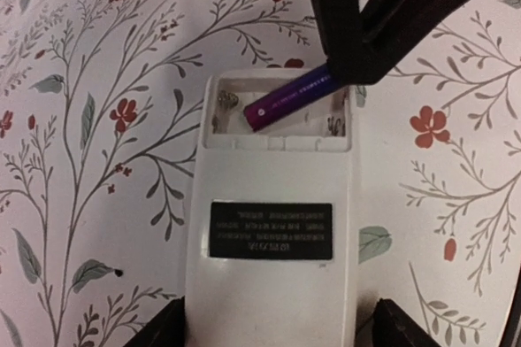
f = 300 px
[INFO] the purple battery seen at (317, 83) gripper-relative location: 12 mm right; 69 mm up; 37 mm forward
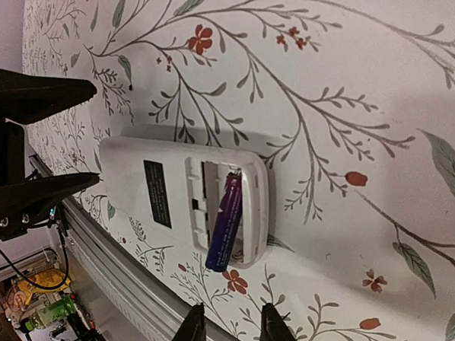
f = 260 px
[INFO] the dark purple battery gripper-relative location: 1 mm left; 28 mm up; 28 mm forward
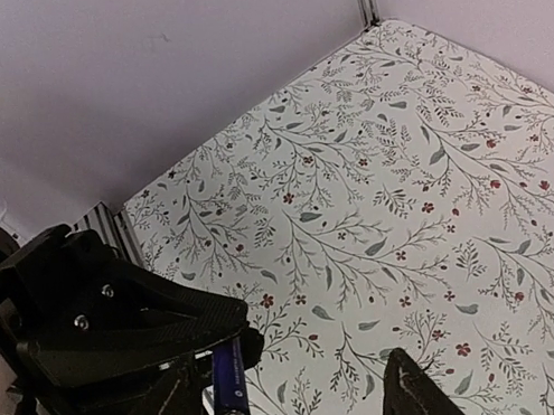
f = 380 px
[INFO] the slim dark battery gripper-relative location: 19 mm left; 12 mm down; 8 mm forward
